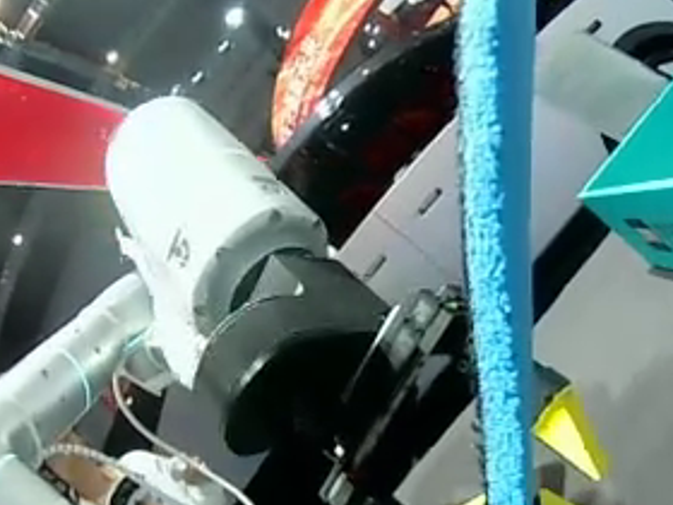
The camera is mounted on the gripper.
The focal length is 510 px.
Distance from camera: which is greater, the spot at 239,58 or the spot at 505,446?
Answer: The spot at 239,58 is the farther one.
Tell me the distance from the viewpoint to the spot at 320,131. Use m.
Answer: Roughly 2.7 meters from the viewpoint.
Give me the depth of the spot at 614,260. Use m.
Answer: About 0.7 meters.
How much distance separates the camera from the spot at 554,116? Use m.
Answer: Roughly 2.4 meters.
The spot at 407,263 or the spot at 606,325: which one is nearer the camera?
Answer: The spot at 606,325, by the look of it.
